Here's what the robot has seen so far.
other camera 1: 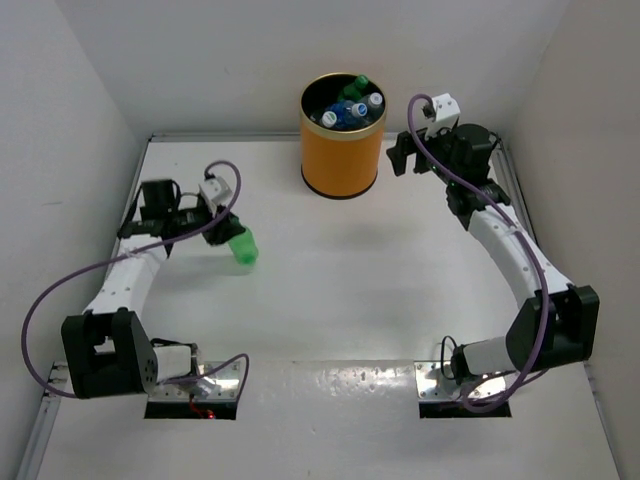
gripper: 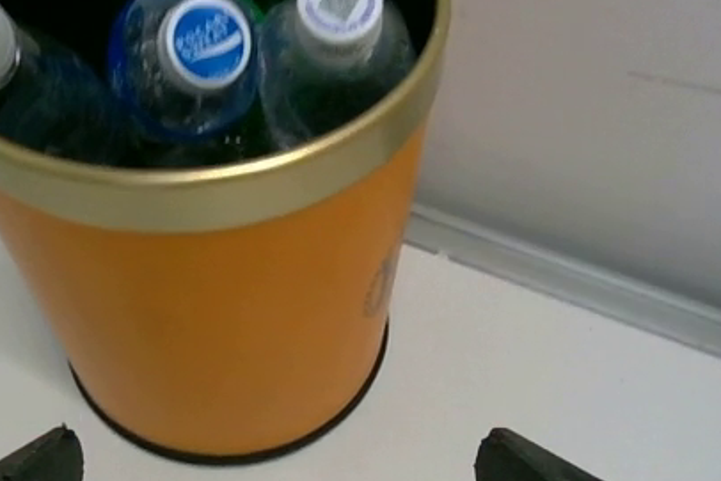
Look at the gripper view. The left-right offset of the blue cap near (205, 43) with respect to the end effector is 2.5 cm to the left.
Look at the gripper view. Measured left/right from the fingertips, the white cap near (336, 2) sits 1.9 cm to the right.
